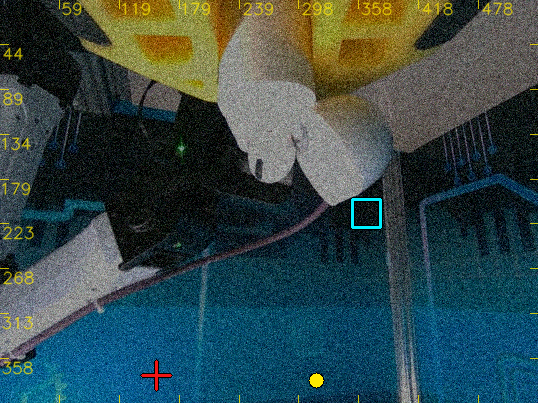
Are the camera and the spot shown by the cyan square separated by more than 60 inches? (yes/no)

No

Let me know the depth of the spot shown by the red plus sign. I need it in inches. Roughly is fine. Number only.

25

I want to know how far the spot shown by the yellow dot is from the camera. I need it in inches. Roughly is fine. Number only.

28

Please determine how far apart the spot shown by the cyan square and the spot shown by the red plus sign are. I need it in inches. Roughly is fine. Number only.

24

